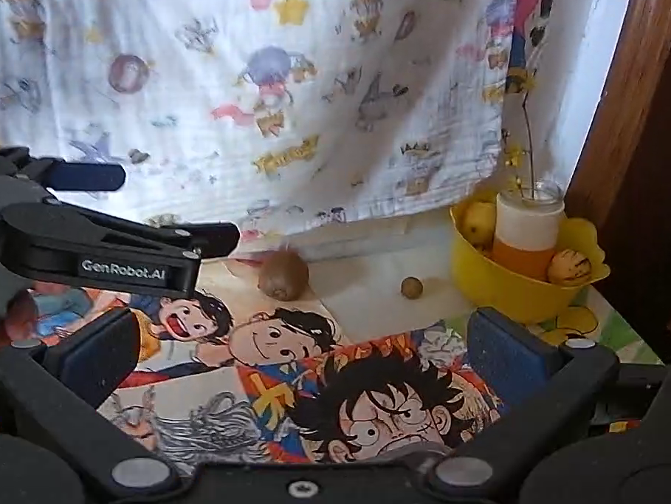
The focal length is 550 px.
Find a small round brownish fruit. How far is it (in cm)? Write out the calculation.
Location: (283, 279)
Opposite edges: (278, 300), (291, 249)
Apparent span = √((291 − 278)² + (300 − 249)²) = 53 px
True span ≈ 6.1 cm
Distance = focal length × true span / apparent span = 550 × 6.1 / 53 = 63.3 cm
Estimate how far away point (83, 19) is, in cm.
42.1
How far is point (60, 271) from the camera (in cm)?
20.8
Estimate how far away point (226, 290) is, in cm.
63.1
